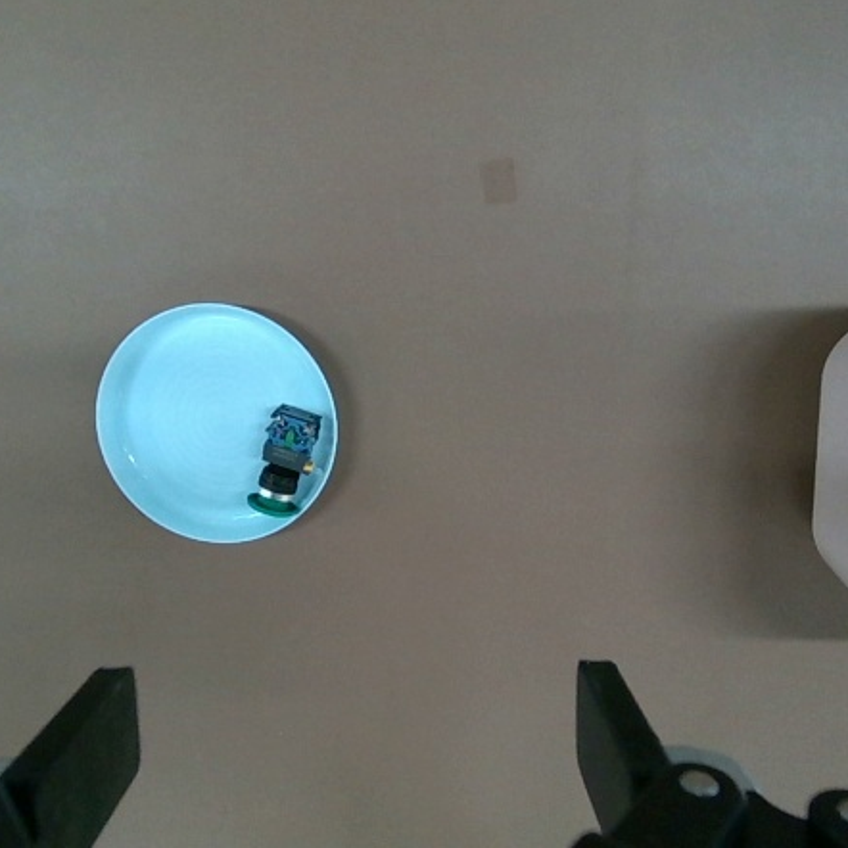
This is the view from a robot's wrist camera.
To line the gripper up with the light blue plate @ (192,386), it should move 16 centimeters left and 3 centimeters up.
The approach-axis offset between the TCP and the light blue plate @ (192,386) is 41 centimeters.
